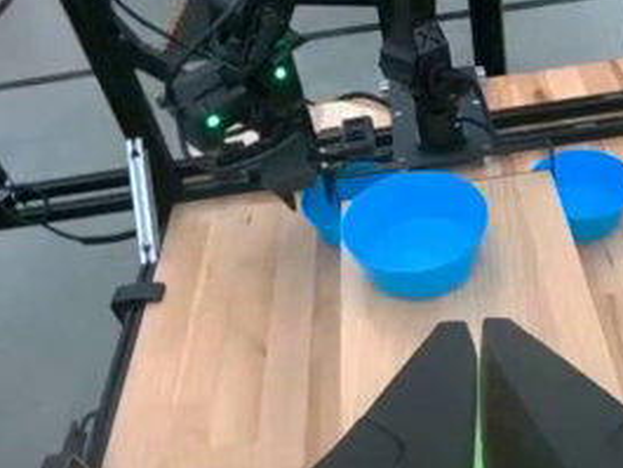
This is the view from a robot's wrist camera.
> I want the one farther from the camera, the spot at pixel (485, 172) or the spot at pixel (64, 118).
the spot at pixel (64, 118)
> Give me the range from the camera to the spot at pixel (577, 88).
100.9 cm
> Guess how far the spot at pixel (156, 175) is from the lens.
98.8 cm
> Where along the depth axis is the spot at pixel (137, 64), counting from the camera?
90.0 cm
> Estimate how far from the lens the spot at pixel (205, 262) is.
92.8 cm
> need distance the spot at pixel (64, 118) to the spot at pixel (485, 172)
236.4 cm
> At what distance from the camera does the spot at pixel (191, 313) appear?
86.8 cm
